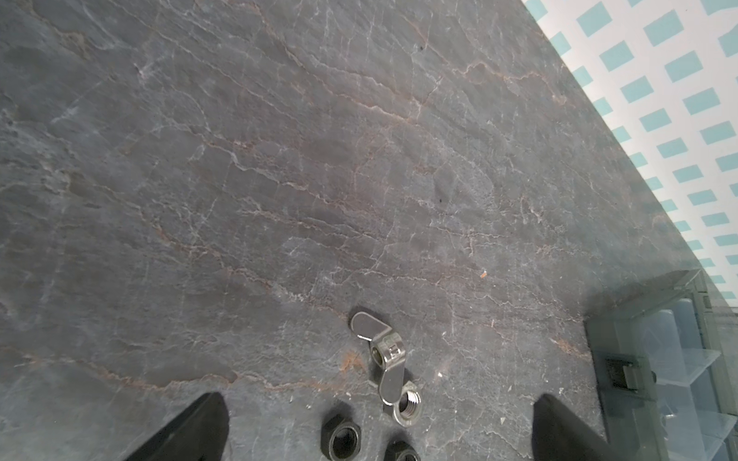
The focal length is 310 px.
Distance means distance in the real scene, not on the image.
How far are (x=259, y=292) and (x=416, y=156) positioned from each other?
0.16 metres

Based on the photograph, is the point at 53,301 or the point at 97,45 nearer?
the point at 53,301

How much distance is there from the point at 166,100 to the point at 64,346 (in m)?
0.12

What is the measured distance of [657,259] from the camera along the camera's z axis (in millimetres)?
465

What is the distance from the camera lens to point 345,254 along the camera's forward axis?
208 millimetres

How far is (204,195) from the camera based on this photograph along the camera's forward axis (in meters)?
0.17

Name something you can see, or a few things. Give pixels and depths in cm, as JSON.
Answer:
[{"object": "tabletop", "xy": [262, 161], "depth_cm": 19.2}, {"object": "silver nut", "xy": [405, 408], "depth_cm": 20.4}]

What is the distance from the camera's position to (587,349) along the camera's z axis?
1.079 feet

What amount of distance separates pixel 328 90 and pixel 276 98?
4.0cm

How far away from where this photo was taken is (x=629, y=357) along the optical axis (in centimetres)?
29.8

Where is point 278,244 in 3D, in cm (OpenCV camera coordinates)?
(-5.4, 0.8, 18.7)

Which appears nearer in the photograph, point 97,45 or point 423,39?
point 97,45

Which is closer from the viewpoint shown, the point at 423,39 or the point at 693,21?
the point at 423,39

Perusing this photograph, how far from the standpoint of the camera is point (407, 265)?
231mm

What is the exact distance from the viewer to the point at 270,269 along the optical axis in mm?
183

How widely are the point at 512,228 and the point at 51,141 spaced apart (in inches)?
12.89

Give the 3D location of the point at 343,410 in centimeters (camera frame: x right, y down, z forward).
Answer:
(-1.5, 10.4, 18.8)

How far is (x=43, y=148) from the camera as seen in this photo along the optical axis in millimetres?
144
